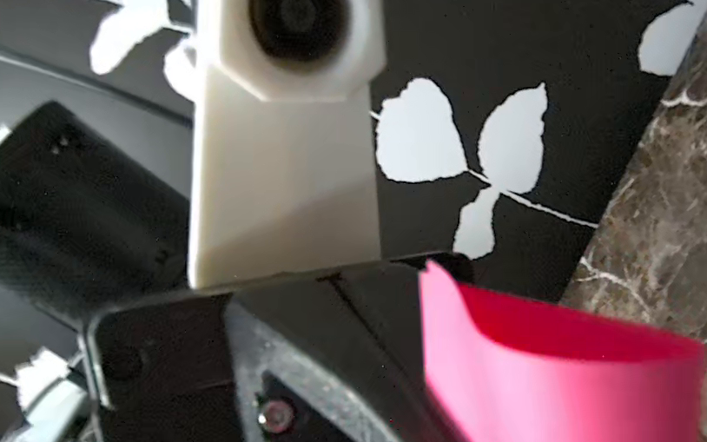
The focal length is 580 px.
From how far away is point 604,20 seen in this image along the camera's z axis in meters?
0.569

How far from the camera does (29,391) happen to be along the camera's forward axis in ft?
2.440

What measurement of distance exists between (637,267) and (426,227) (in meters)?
0.246

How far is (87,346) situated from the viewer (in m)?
0.144

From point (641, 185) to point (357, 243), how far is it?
436 millimetres

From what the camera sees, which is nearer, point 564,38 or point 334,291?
point 334,291

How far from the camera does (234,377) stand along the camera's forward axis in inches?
5.71

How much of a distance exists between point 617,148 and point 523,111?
110 mm

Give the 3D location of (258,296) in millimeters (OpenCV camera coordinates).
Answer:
(-19, 16, 136)

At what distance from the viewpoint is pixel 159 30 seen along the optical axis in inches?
24.39

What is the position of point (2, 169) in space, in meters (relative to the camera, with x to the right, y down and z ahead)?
(-0.099, -0.011, 0.207)

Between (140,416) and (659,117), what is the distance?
52.2 cm

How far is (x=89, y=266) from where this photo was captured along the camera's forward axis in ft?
0.675

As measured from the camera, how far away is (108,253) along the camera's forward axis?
0.210 meters

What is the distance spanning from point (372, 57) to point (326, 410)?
70mm

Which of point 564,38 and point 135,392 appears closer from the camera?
point 135,392

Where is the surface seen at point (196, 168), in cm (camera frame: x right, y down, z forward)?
(-3.2, -0.9, 14.3)

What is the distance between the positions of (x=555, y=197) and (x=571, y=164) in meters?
0.037

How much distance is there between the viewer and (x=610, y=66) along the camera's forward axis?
58.0 cm

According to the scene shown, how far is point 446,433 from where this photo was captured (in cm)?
9.4
